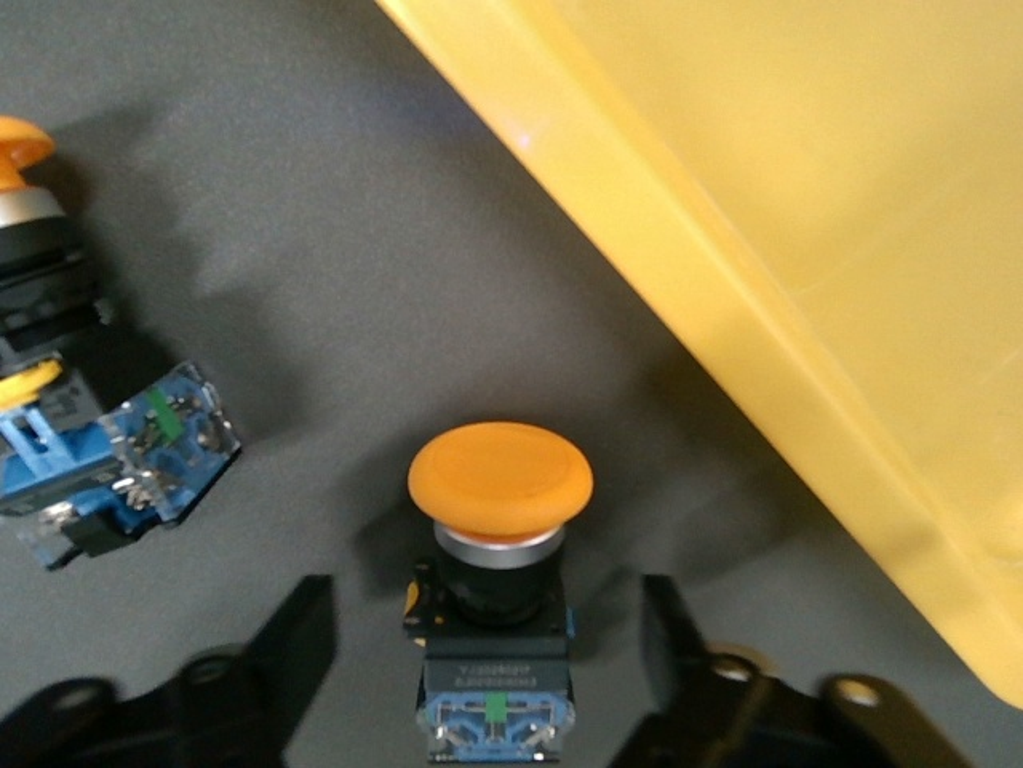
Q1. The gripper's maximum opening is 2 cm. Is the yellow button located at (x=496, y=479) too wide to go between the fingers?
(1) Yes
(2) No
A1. 1

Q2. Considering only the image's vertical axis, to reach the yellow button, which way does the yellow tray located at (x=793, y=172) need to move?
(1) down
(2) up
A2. 1

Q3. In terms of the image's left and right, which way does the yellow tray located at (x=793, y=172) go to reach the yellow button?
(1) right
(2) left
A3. 2

